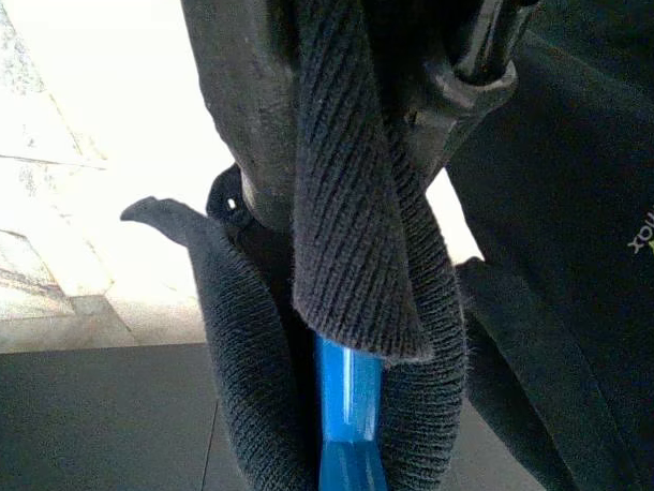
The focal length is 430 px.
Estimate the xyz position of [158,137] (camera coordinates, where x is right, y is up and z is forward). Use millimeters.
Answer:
(-310, 198, 782)

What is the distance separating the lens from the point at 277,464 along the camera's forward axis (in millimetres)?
79

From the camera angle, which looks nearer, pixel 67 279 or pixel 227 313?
pixel 227 313

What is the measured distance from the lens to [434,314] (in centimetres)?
6.9

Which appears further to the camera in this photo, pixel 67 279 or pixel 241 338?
pixel 67 279

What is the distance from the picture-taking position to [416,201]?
2.44 inches

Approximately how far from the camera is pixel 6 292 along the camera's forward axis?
1017 mm

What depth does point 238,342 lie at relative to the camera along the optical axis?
0.09 meters

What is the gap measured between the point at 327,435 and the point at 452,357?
0.091 ft

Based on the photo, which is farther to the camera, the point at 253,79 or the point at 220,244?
the point at 220,244

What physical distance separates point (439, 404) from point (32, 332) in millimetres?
1314

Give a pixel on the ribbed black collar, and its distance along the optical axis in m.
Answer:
(355, 224), 0.054 m

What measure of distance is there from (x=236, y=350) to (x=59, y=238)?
3.329 feet

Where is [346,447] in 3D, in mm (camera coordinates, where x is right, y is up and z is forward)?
(4, -37, 77)

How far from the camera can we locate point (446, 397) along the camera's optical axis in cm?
7.5

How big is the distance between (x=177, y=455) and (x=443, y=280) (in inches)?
26.40

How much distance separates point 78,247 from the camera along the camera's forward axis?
93.8 cm

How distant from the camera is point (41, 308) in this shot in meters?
1.05
